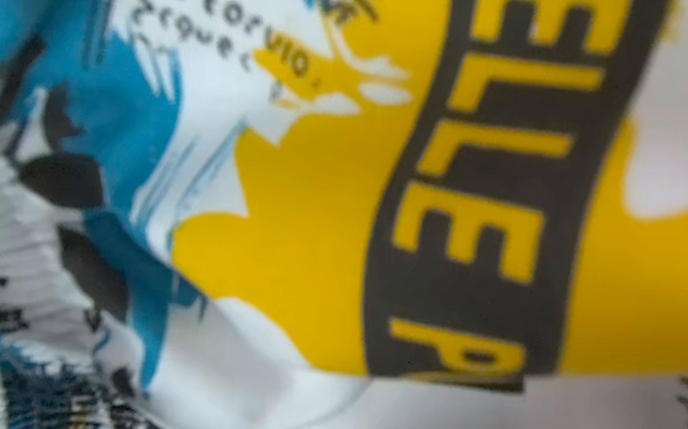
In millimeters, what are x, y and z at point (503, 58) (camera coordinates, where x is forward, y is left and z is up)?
(71, -20, 18)

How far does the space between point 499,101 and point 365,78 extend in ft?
0.056

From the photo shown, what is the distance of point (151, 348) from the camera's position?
4.15 inches

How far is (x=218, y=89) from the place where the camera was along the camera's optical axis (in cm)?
8.1

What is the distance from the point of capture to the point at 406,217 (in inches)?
3.03

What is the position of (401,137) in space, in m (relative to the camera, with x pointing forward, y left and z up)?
(0.077, -0.008, 0.009)

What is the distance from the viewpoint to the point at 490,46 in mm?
71

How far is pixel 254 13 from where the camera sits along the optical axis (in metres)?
0.074

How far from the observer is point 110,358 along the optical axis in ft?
0.360

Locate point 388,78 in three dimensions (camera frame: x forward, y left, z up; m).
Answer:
(0.075, -0.006, 0.016)

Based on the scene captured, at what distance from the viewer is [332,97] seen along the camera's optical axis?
78 millimetres

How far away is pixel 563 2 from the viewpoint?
6.7 centimetres

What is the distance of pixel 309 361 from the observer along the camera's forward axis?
91 millimetres
